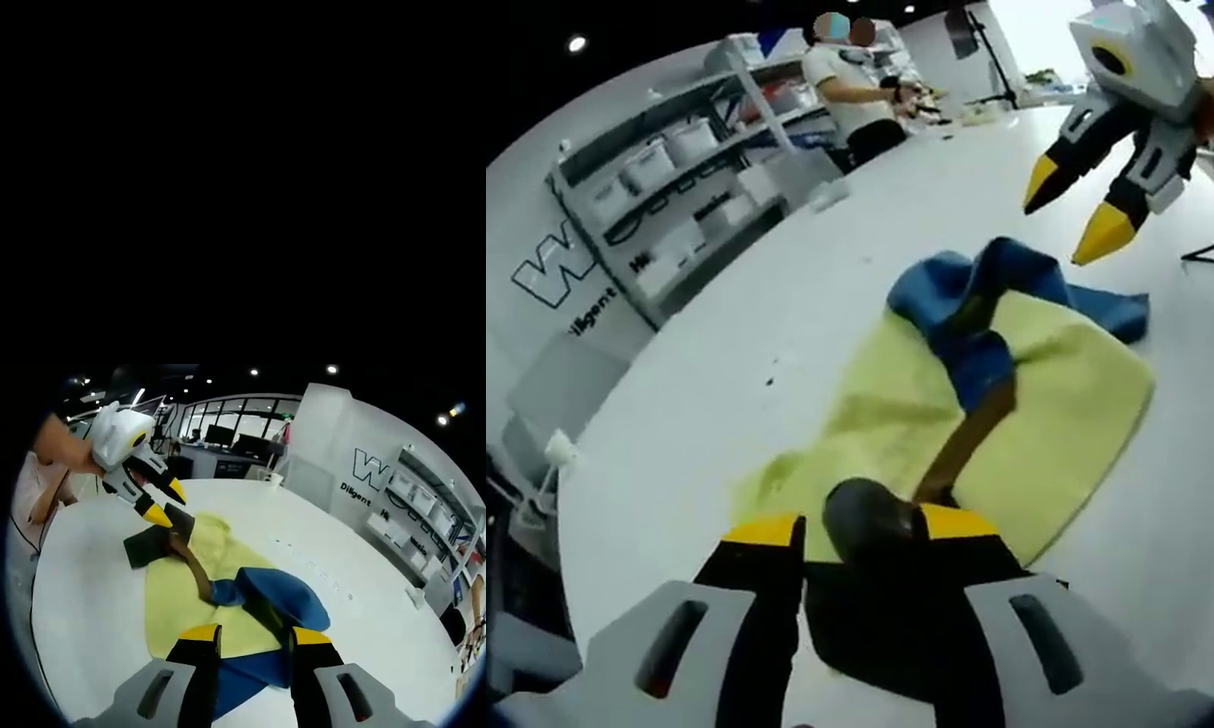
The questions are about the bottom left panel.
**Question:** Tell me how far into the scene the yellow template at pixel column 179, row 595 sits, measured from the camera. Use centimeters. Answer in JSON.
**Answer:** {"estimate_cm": 20.2}

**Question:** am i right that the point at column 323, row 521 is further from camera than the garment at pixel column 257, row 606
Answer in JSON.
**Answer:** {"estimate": true}

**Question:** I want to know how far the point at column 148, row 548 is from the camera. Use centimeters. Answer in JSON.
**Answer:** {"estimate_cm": 24.5}

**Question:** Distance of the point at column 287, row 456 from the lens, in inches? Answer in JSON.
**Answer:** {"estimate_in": 85.4}

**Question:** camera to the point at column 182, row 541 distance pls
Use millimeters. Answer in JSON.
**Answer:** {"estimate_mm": 242}

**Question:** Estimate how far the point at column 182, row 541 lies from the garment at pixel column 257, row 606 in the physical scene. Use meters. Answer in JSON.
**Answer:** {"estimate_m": 0.154}

